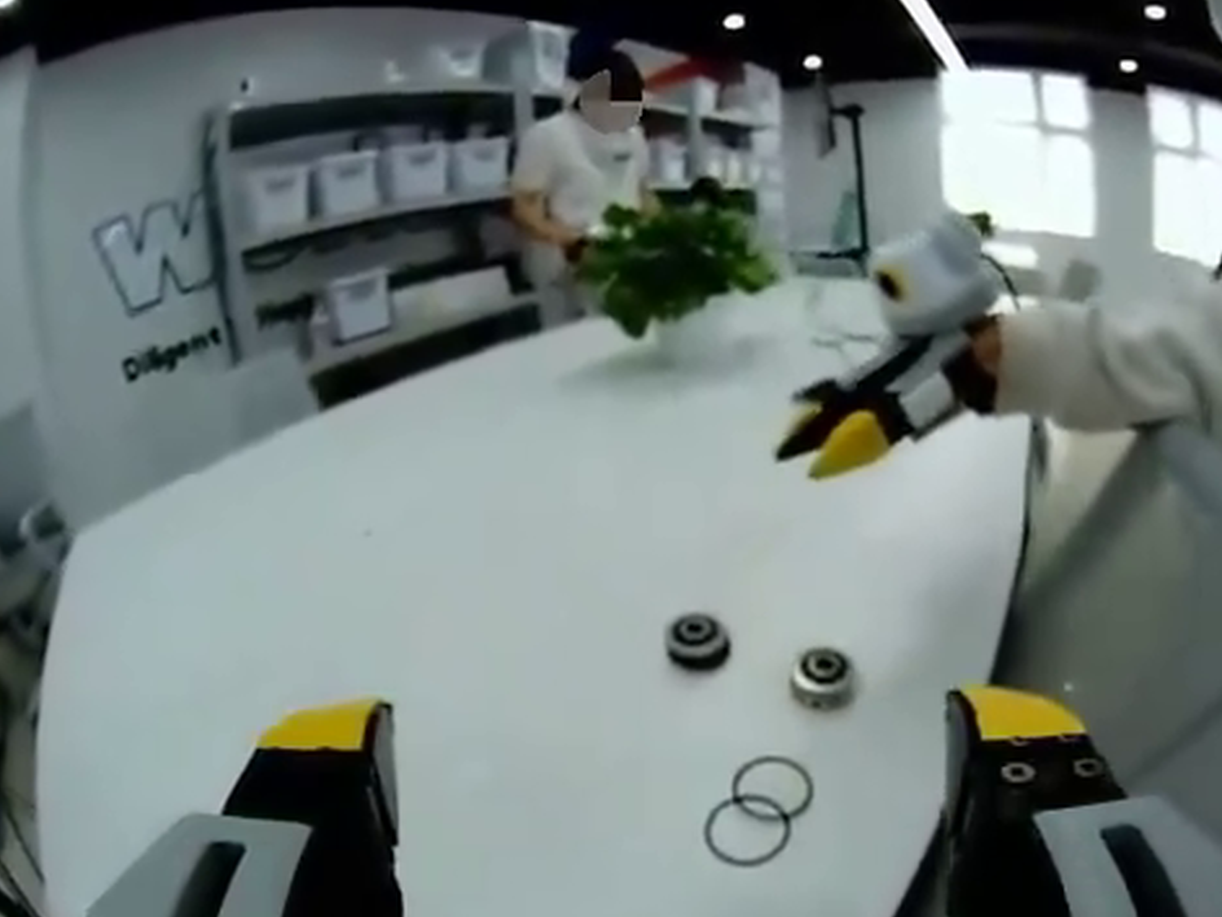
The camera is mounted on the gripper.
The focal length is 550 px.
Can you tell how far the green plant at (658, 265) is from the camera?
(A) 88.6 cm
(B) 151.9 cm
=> A
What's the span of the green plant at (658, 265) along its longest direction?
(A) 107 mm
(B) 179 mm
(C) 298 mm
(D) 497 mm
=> C
